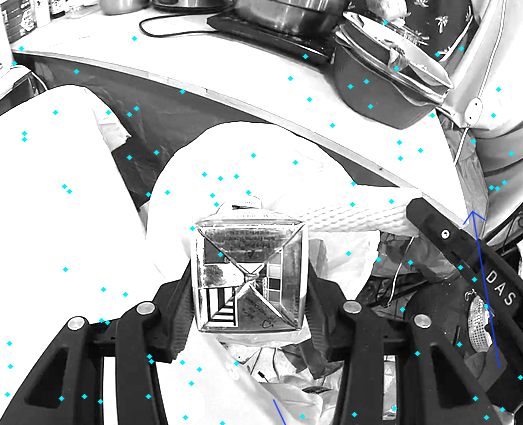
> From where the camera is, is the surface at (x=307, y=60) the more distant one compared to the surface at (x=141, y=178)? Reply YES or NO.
NO
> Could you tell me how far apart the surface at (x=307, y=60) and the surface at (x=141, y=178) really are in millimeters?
614 mm
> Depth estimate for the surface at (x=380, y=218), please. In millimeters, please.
160 mm
